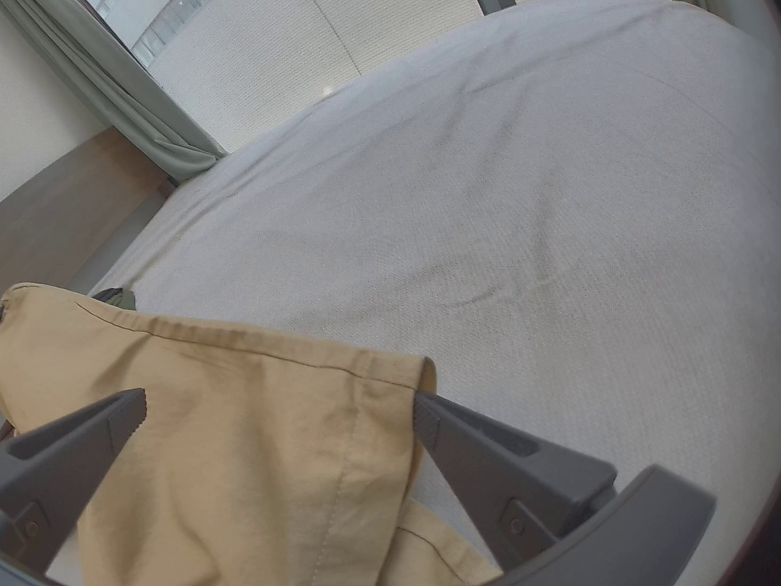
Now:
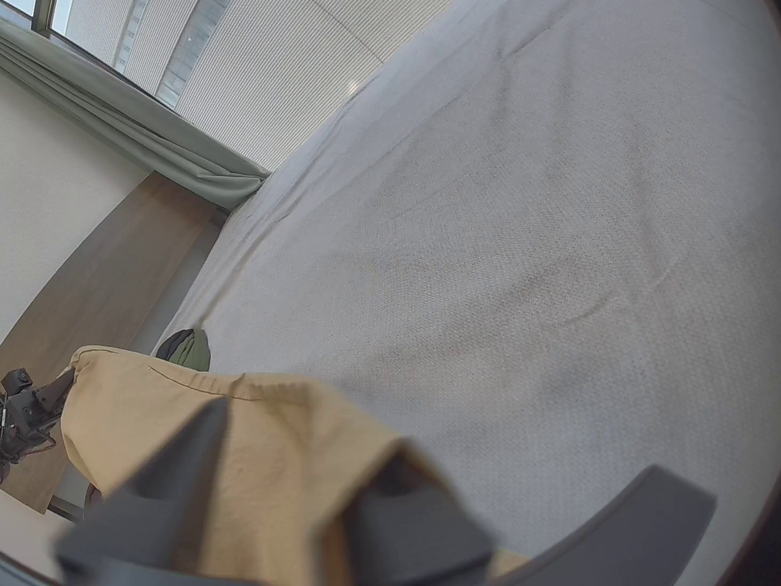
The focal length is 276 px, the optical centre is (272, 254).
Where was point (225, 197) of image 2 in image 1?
[177, 168]
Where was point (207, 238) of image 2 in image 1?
[151, 205]
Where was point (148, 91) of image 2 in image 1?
[125, 44]
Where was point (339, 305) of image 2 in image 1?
[266, 275]
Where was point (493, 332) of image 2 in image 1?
[393, 306]
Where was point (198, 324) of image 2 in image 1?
[128, 285]
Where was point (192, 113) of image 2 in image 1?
[165, 76]
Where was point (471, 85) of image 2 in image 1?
[428, 111]
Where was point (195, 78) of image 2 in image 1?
[176, 43]
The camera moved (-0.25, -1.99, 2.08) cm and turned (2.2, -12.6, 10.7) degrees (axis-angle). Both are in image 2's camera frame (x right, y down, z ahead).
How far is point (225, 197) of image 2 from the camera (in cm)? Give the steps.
In image 1: (177, 168)
Lens distortion: small
With the camera's turn undone = (177, 168) rotated by (-2.2, 12.6, -10.7) degrees = (229, 196)
Shift in x = 229 - 225 = 4 px, too small to triangulate
Estimated depth ≈ 127.8 cm
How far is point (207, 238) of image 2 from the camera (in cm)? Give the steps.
In image 1: (151, 205)
Lens distortion: small
With the camera's turn undone = (151, 205) rotated by (-2.2, 12.6, -10.7) degrees = (213, 235)
Shift in x = 213 - 207 = 6 px, too small to triangulate
Estimated depth ≈ 134.4 cm
